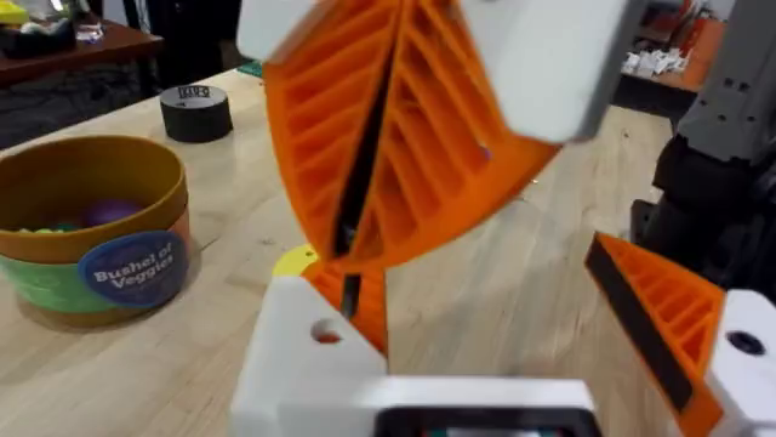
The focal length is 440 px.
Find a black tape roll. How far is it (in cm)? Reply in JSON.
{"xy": [198, 112], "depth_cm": 57.2}
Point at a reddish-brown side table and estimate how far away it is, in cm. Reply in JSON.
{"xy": [92, 51], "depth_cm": 119.7}
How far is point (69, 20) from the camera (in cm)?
117.4
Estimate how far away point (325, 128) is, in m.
0.134
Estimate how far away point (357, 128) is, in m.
0.128
